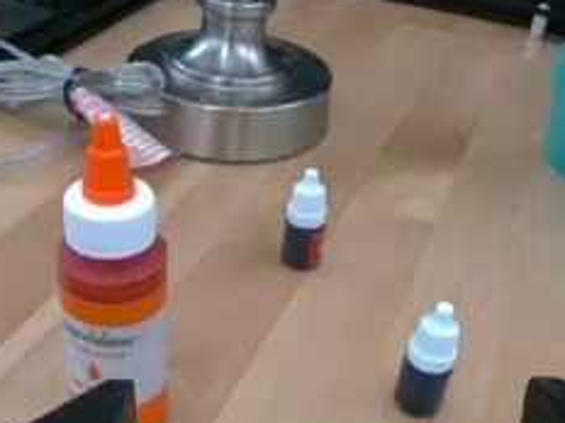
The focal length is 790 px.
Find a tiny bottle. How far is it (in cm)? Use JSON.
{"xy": [310, 195], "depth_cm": 35.8}
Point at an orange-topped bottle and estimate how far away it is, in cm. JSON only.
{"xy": [108, 249], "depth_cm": 23.3}
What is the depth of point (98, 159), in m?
0.23
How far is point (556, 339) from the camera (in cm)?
35.3
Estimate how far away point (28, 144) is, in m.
0.45
